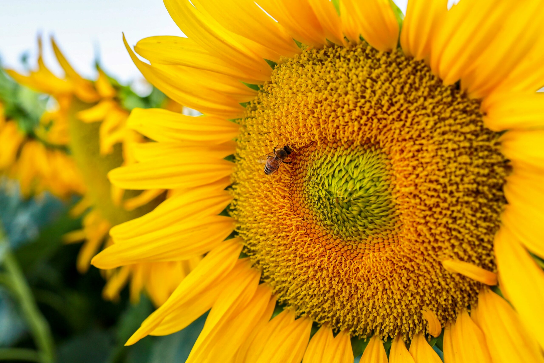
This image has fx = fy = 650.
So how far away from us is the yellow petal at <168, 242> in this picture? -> 29.0 centimeters
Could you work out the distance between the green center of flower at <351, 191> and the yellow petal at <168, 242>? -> 9.0 centimeters
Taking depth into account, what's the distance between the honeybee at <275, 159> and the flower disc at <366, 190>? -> 4.2 centimeters
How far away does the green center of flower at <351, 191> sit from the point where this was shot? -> 25.0 centimeters
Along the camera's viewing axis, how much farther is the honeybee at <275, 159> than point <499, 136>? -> 3.7 centimeters
